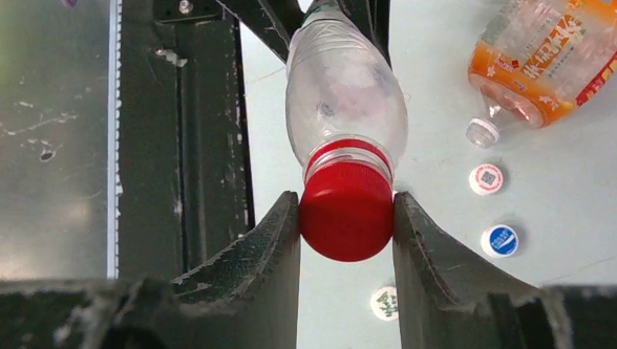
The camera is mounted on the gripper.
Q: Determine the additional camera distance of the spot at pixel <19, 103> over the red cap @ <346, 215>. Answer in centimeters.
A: 33.8 centimetres
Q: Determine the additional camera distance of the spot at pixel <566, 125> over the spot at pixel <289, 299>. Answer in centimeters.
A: 31.0 centimetres
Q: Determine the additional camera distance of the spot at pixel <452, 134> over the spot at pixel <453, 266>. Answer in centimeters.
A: 35.2 centimetres
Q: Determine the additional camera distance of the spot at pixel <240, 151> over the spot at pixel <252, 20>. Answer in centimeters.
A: 21.6 centimetres
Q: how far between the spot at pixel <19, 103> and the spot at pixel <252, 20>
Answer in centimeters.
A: 35.3 centimetres
